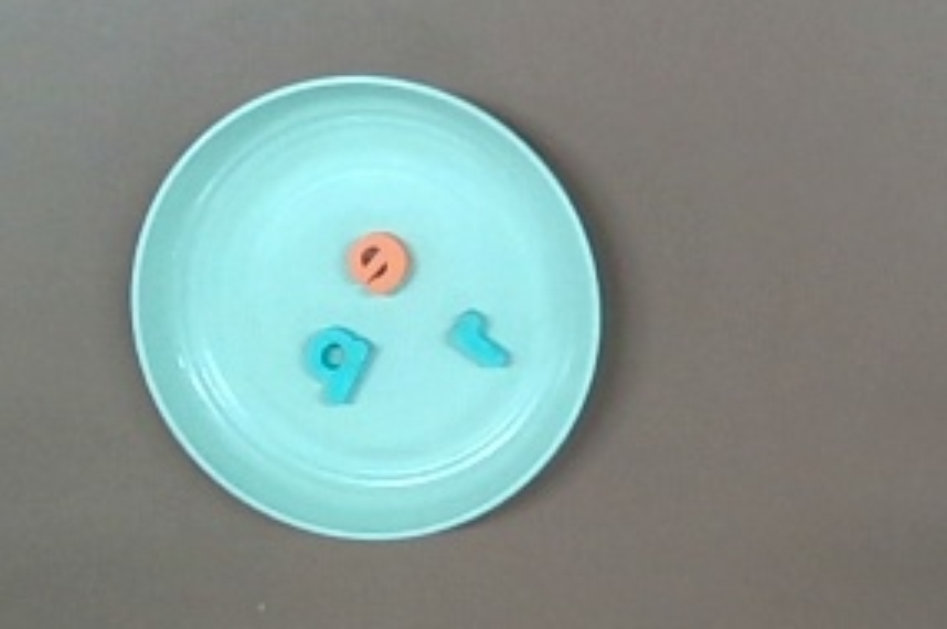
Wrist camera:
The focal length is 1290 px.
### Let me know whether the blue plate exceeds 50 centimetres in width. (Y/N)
N

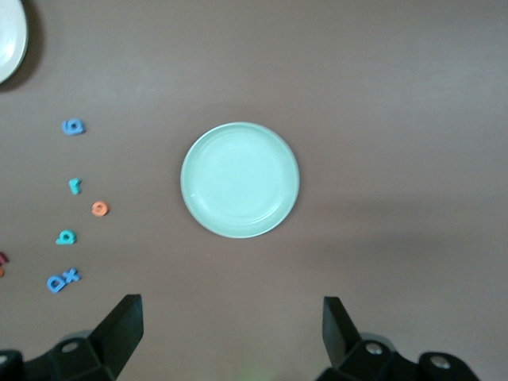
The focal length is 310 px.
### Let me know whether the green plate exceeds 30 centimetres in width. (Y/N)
N

